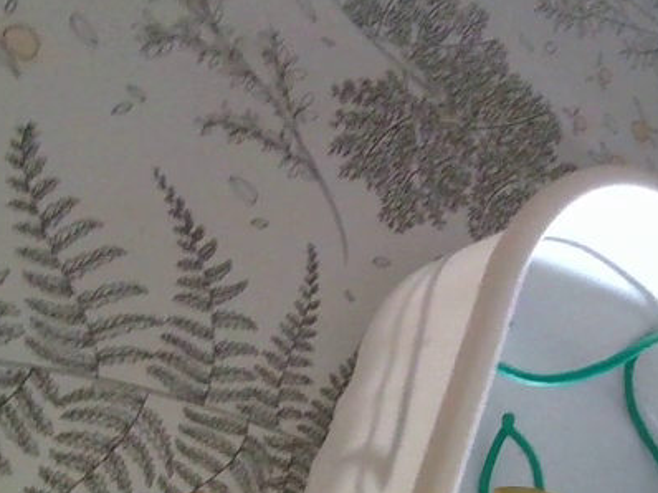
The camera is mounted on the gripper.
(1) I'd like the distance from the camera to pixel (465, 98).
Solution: 8.3 in.
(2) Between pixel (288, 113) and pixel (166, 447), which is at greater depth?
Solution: Pixel (288, 113).
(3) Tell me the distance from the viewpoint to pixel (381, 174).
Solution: 7.4 in.
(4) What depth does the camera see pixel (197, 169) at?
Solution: 6.3 in.
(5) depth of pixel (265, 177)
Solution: 6.6 in.
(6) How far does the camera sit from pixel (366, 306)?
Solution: 6.9 in.
